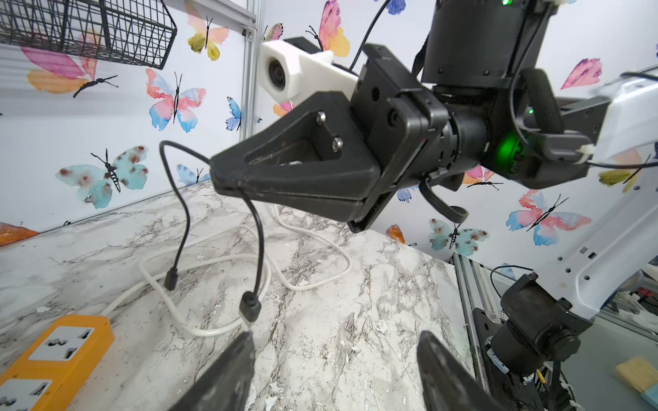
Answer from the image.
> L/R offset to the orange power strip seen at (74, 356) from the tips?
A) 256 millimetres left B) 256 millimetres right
A
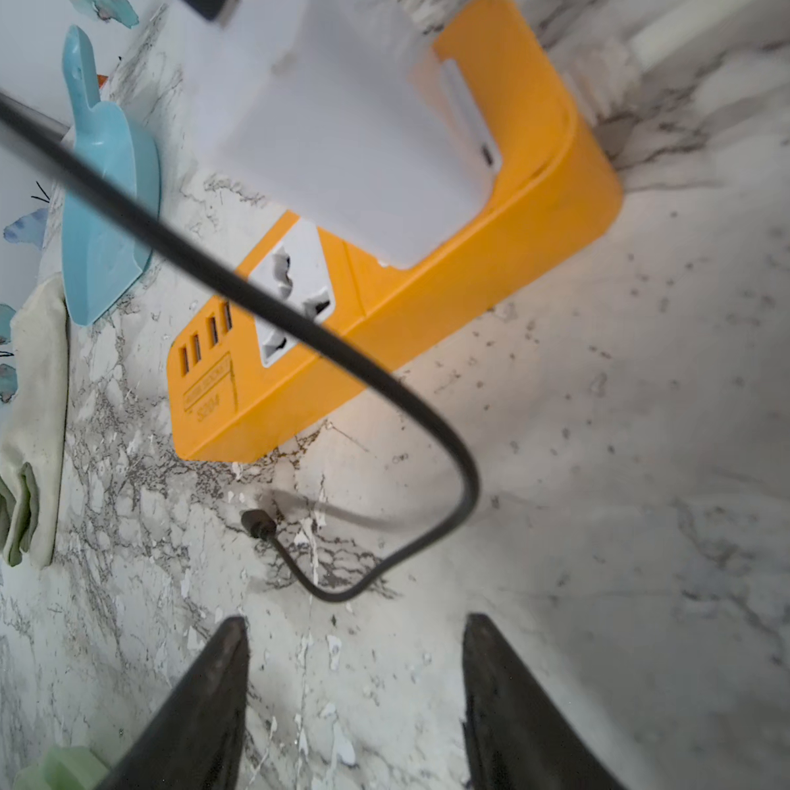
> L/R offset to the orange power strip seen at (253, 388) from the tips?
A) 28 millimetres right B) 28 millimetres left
B
